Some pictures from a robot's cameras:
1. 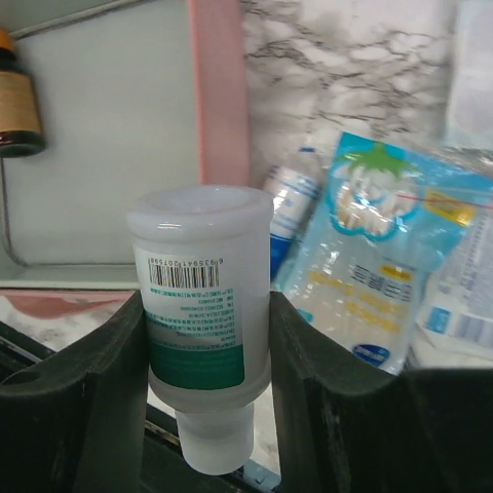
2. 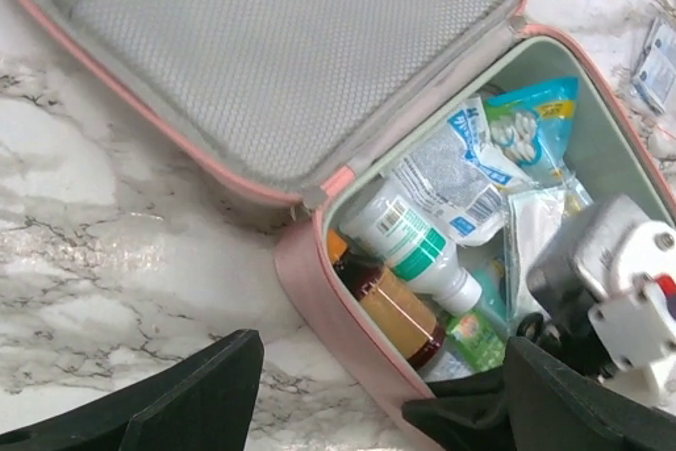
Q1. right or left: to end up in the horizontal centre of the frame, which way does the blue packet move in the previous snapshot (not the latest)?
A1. left

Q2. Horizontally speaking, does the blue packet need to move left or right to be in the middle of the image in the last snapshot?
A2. left

